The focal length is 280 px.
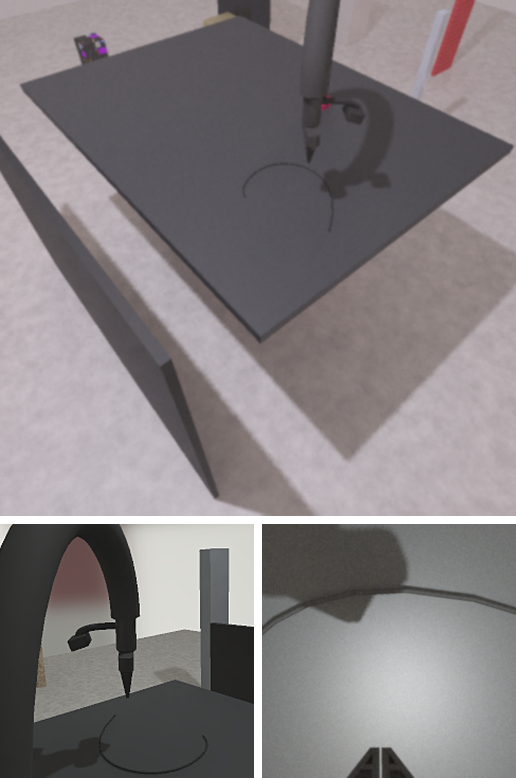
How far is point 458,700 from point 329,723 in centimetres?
11.5

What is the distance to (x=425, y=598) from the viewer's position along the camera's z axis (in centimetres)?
21.8

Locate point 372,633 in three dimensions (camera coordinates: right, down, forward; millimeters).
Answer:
(-14, -14, 222)

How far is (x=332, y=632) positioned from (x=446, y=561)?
0.103 meters

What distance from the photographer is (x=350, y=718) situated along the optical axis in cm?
24.3

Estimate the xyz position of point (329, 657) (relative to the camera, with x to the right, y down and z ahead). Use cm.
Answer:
(-4.8, 0.5, 22.5)

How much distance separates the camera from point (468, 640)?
0.756 feet

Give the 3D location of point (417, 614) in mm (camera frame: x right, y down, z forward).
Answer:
(23, -29, 221)

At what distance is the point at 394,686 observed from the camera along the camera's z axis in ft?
0.778

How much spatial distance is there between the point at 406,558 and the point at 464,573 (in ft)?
0.148

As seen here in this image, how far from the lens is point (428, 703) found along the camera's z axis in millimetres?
244

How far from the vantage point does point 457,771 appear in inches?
10.52

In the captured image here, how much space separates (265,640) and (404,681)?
118 mm

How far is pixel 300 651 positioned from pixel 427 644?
0.102 metres

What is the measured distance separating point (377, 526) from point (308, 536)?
1.97 inches

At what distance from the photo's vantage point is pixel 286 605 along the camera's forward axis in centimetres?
21.1

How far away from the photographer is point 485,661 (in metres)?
0.237

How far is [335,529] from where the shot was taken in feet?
0.650
